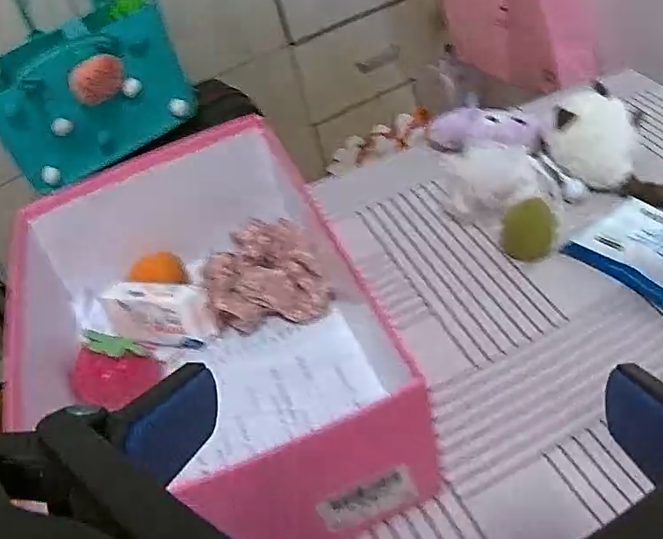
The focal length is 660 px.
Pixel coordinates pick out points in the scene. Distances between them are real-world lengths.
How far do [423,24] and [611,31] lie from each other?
54.4cm

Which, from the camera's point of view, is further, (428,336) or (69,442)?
(428,336)

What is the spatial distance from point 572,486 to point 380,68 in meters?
1.147

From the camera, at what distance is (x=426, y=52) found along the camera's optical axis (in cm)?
136.3

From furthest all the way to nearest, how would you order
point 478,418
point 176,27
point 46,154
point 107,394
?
1. point 176,27
2. point 46,154
3. point 107,394
4. point 478,418

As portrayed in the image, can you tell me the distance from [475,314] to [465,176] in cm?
10.5

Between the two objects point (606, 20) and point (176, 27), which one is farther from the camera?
point (176, 27)

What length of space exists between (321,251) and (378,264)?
0.289 ft

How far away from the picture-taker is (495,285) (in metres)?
0.455

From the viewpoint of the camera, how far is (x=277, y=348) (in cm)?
45.5

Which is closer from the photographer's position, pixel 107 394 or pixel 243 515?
pixel 243 515

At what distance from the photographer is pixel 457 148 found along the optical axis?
56.4 centimetres

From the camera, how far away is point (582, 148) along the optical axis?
480mm

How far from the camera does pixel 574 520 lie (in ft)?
1.036

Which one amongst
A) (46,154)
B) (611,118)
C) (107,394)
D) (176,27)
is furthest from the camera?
(176,27)

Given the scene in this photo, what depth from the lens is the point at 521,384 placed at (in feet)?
1.278

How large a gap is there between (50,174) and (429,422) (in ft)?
2.751

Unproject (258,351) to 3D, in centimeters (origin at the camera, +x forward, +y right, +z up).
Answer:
(45.7, -5.2, -5.8)

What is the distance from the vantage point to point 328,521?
0.314 meters

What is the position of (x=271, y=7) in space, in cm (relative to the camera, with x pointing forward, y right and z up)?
(115.6, -12.0, 48.7)

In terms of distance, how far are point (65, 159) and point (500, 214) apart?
714mm

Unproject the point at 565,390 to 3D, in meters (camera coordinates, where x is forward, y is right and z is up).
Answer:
(0.377, 0.141, -0.075)

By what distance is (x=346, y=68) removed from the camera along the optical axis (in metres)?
1.298
